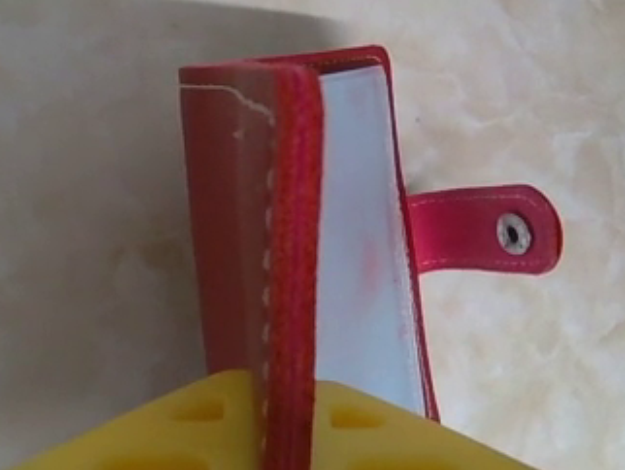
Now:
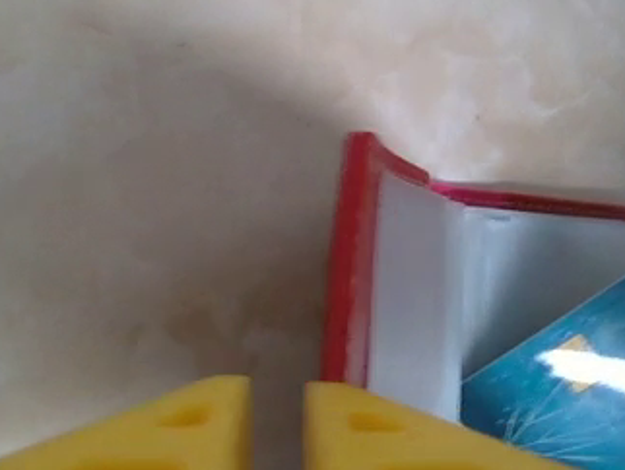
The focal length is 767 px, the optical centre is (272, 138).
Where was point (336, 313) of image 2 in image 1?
moved
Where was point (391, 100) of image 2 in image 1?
hidden
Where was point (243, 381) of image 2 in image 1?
on the gripper
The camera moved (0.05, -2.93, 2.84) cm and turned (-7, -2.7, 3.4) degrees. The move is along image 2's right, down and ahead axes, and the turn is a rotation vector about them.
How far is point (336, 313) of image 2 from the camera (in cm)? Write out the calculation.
In image 1: it moved, so can't triangulate
Depth by eye ~ 9.6 cm
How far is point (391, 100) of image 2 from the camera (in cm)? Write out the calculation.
In image 1: hidden, so can't triangulate
Depth by eye ~ 17.3 cm
